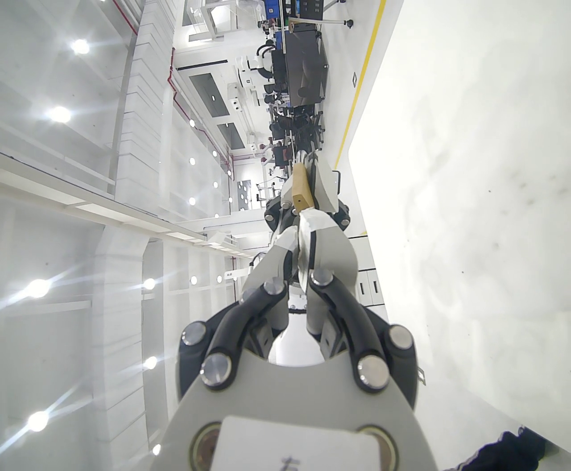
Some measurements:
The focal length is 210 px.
the spot at (468, 363)-to-spot at (107, 272) depth gap: 298 centimetres
the spot at (99, 353)-to-spot at (126, 128) depth gap: 72 centimetres
the spot at (123, 91)-to-spot at (207, 126) depth gap: 302 centimetres
the spot at (475, 352) depth (from camera): 28 centimetres
